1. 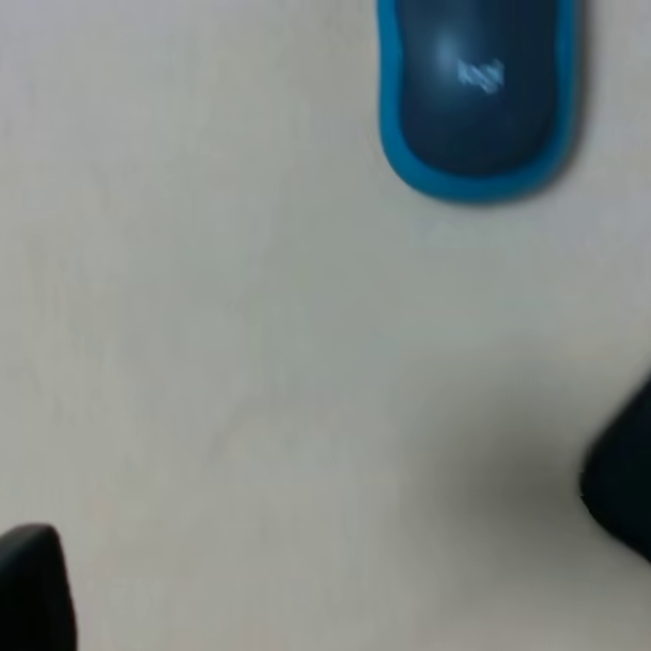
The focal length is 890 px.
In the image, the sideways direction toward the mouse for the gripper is right.
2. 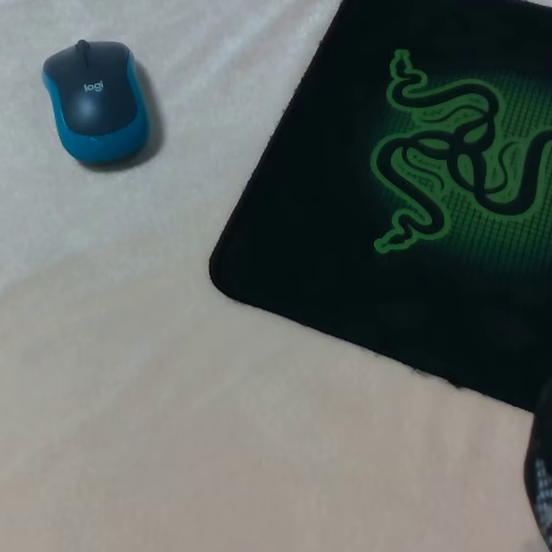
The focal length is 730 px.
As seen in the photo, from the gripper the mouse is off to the left.
